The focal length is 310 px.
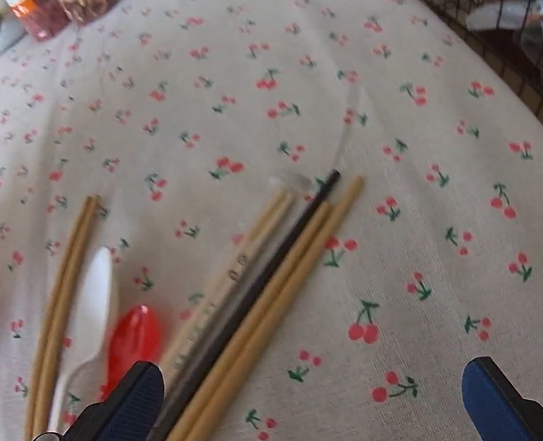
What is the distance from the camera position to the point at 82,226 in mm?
197

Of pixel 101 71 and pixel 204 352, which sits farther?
pixel 101 71

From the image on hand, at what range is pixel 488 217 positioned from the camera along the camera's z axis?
0.496 ft

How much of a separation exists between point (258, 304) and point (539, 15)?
0.351 meters

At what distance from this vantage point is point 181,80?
23.6 cm

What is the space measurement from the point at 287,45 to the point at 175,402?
0.218m

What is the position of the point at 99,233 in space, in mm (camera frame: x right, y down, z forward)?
(-97, 6, 195)

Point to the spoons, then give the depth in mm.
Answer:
(90,315), 167 mm

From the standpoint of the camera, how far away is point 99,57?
0.274 meters

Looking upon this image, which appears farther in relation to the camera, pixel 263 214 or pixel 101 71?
pixel 101 71

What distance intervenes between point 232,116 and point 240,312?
11.4 centimetres

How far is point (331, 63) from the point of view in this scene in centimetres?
21.6

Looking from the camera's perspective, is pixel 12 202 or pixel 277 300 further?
pixel 12 202

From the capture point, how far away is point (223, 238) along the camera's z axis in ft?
0.582

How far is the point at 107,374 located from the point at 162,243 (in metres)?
0.071

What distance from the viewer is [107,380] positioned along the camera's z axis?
0.508 ft

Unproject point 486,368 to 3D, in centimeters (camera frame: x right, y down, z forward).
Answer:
(6.0, 4.1, 8.7)

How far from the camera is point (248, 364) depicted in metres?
0.147
